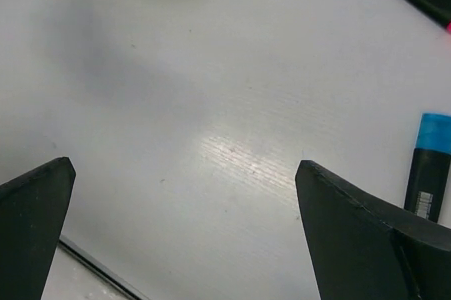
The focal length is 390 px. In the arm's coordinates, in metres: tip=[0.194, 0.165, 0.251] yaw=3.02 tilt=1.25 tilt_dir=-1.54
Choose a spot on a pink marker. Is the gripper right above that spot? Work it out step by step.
Pink marker: pixel (446, 7)
Where the gripper would land: (299, 222)
Error right in the picture ≈ 0.147 m
Error up in the picture ≈ 0.179 m
Picture right, in the arm's axes = (cos(yaw), sin(yaw)) = (cos(3.02), sin(3.02)) = (-0.993, 0.121)
Picture up, in the arm's axes = (-sin(yaw), cos(yaw)) = (-0.121, -0.993)
Move = error right × picture right + error up × picture up = 0.147 × (-0.993, 0.121) + 0.179 × (-0.121, -0.993) = (-0.168, -0.160) m
Goal = tip + move = (0.194, 0.165) + (-0.168, -0.160) = (0.026, 0.005) m
Distance to move = √((-0.168)² + (-0.160)²) = 0.232 m
Lined up (within 0.02 m)? 0.232 ≥ 0.02, so no
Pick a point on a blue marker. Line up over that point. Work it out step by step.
Blue marker: pixel (429, 166)
Where the gripper would land: (299, 222)
Error right in the picture ≈ 0.110 m
Error up in the picture ≈ 0.039 m
Picture right, in the arm's axes = (cos(yaw), sin(yaw)) = (cos(3.02), sin(3.02)) = (-0.993, 0.121)
Picture up, in the arm's axes = (-sin(yaw), cos(yaw)) = (-0.121, -0.993)
Move = error right × picture right + error up × picture up = 0.110 × (-0.993, 0.121) + 0.039 × (-0.121, -0.993) = (-0.114, -0.025) m
Goal = tip + move = (0.194, 0.165) + (-0.114, -0.025) = (0.080, 0.140) m
Distance to move = √((-0.114)² + (-0.025)²) = 0.117 m
Lined up before the move (within 0.02 m)? 0.117 ≥ 0.02, so no
